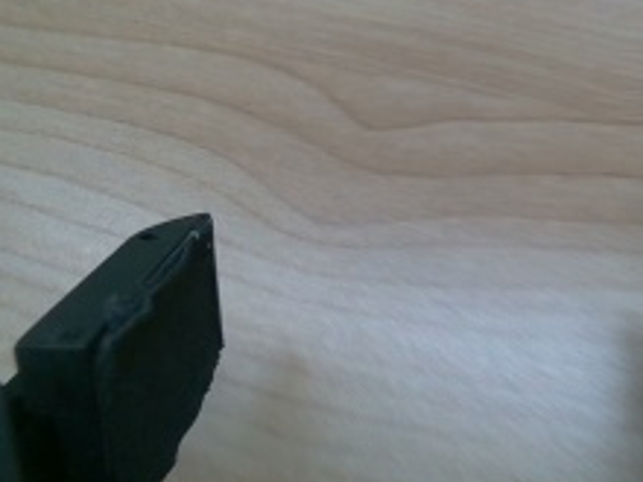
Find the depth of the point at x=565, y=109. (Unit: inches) approx. 5 inches
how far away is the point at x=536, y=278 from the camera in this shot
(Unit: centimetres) approx. 12 centimetres
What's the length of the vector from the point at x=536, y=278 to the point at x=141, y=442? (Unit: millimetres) approx. 78 millimetres
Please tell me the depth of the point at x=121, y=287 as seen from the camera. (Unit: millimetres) approx. 77 millimetres
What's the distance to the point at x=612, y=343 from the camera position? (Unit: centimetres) approx. 11 centimetres
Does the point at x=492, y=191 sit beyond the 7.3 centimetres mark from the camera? yes
